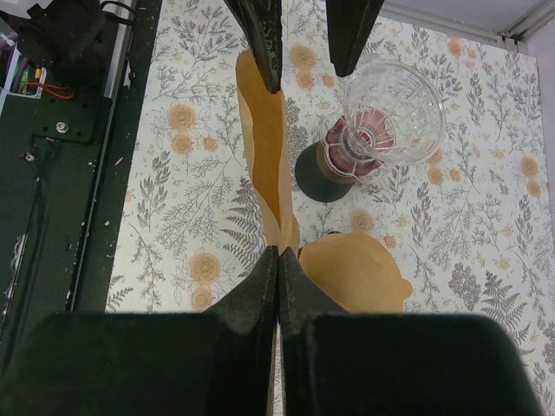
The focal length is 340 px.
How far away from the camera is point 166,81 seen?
488mm

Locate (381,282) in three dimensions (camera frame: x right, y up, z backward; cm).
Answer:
(9.7, -6.9, -32.7)

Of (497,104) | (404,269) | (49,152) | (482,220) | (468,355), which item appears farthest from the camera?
(497,104)

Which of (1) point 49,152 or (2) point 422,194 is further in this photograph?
(2) point 422,194

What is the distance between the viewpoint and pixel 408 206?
1.764ft

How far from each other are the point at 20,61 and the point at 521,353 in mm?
851

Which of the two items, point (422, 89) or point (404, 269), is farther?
point (404, 269)

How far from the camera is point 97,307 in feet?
1.382

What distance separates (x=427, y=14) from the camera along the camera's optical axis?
0.651 meters

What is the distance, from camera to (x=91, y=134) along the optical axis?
1.452 feet

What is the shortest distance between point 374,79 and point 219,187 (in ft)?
0.812

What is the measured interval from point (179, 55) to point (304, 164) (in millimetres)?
250

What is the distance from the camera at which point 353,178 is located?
40.2cm

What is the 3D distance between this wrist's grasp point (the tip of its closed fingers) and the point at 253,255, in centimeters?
32.4

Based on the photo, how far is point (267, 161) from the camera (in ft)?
0.444

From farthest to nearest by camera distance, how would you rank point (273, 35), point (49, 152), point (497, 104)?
1. point (497, 104)
2. point (49, 152)
3. point (273, 35)

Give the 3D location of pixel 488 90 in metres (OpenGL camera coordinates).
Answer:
(0.385, 0.225, -0.623)

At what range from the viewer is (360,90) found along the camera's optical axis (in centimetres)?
33.3

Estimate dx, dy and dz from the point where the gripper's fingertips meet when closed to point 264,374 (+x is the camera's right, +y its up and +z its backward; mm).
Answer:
(-1, -9, 91)

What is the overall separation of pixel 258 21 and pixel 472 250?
21.70 inches

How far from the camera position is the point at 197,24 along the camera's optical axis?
1.696ft

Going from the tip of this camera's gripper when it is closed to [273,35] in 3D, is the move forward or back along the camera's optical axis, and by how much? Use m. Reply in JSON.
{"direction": "back", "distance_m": 0.026}

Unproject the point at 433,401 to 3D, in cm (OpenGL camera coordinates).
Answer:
(1.3, -1.6, -2.8)

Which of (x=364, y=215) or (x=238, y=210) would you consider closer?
(x=238, y=210)

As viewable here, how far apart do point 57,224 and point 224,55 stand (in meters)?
0.334

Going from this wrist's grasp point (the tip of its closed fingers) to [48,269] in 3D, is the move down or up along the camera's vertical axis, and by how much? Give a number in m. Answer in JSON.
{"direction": "down", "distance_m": 0.051}

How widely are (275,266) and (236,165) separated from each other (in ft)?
1.265
